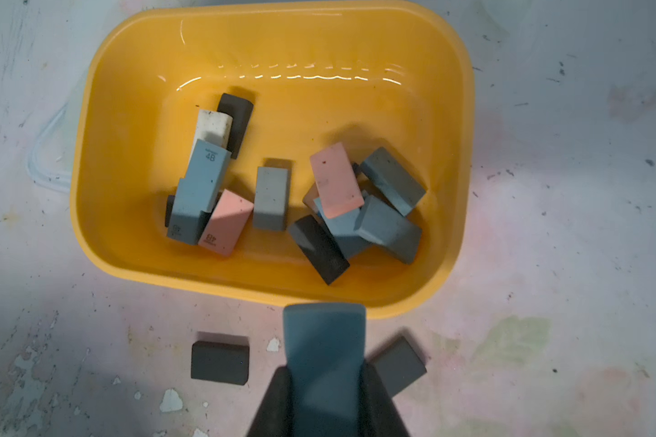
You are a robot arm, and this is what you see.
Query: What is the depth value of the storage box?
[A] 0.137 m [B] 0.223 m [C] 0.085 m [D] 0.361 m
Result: B
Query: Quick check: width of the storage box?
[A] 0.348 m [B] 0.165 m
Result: B
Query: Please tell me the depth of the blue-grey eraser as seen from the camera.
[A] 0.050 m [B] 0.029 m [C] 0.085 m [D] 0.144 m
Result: C
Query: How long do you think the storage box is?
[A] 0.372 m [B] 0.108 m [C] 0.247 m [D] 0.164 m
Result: C
